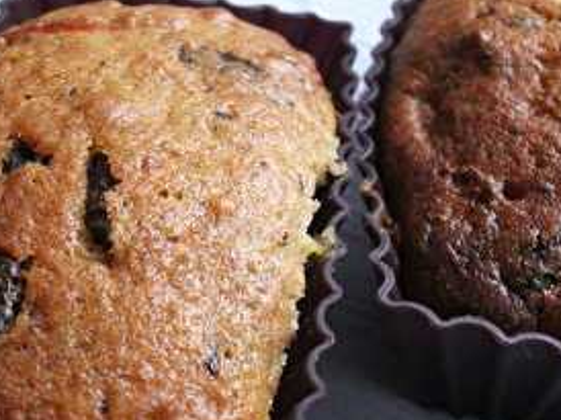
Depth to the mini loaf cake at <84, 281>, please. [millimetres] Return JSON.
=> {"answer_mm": 195}
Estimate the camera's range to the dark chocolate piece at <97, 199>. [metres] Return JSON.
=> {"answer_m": 0.202}
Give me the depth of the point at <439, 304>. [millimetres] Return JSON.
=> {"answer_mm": 216}
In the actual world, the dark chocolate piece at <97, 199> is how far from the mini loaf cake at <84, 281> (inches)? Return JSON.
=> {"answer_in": 0.5}
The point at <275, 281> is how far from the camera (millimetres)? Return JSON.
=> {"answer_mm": 205}
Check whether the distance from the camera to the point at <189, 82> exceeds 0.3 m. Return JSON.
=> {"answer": false}
